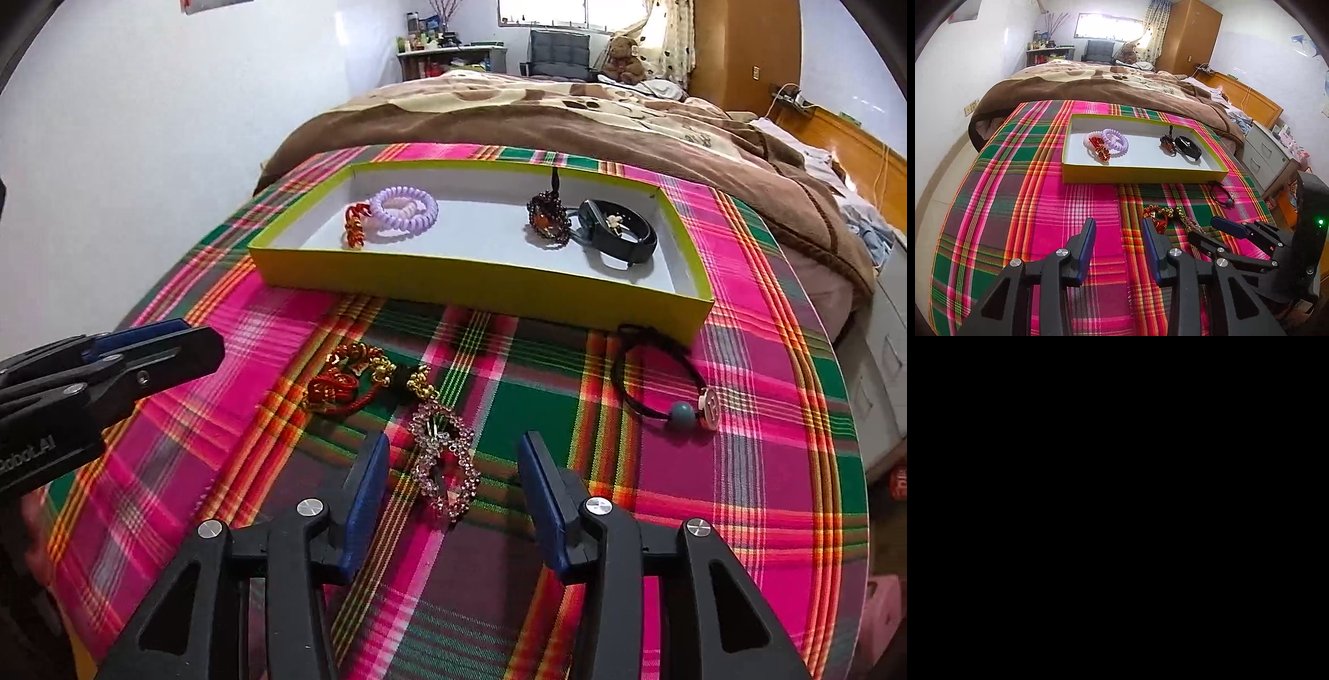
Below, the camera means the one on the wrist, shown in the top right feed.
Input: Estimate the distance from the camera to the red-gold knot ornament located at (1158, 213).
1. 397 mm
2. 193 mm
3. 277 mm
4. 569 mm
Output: 2
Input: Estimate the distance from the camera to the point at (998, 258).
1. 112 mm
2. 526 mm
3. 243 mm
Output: 1
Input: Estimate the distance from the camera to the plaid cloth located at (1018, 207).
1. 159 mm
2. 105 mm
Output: 1
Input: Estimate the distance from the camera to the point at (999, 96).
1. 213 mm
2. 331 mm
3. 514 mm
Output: 3
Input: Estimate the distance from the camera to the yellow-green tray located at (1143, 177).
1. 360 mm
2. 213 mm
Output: 2
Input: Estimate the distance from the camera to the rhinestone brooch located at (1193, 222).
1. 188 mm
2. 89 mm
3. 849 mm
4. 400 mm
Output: 1
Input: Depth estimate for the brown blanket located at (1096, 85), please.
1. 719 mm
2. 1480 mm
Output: 1
